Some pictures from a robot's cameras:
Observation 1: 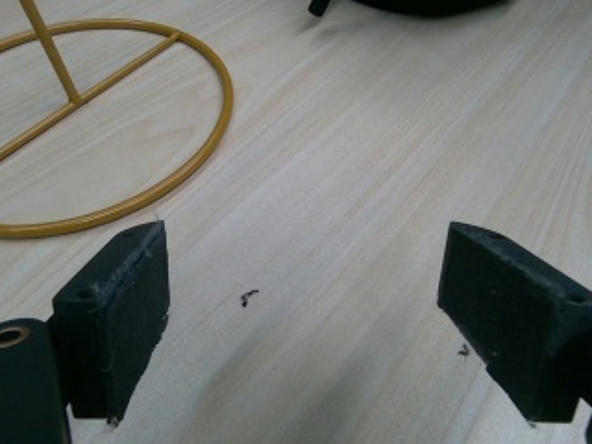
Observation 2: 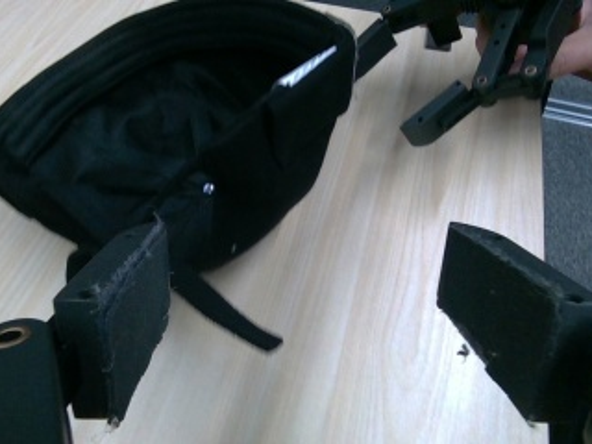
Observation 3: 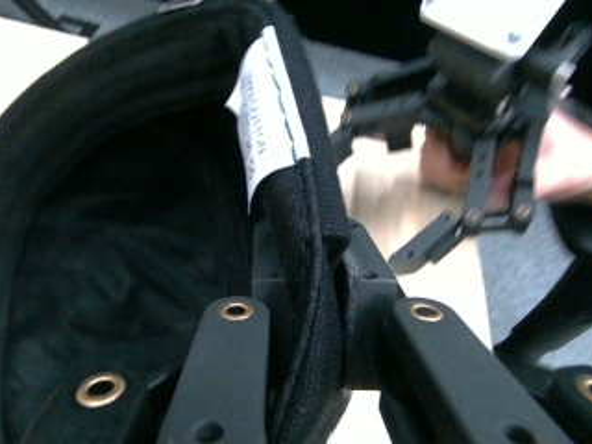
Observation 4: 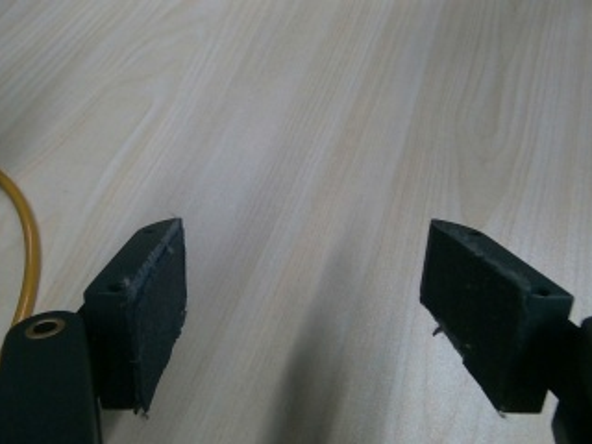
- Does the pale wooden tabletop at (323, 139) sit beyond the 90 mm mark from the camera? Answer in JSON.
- {"result": true}
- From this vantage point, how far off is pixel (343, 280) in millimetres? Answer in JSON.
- {"result_mm": 159}
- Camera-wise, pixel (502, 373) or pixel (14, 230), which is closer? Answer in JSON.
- {"result": "pixel (502, 373)"}
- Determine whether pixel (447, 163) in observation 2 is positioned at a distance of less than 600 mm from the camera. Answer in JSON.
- {"result": true}
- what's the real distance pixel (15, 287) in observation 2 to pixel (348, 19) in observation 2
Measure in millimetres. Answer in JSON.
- {"result_mm": 343}
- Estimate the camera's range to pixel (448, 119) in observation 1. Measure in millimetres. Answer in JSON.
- {"result_mm": 203}
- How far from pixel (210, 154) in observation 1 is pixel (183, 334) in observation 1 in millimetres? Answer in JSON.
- {"result_mm": 83}
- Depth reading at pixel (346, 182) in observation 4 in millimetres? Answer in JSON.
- {"result_mm": 181}
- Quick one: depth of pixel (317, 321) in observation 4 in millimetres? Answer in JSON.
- {"result_mm": 151}
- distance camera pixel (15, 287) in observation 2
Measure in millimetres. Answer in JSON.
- {"result_mm": 230}
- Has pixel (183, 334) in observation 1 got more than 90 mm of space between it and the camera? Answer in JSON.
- {"result": true}
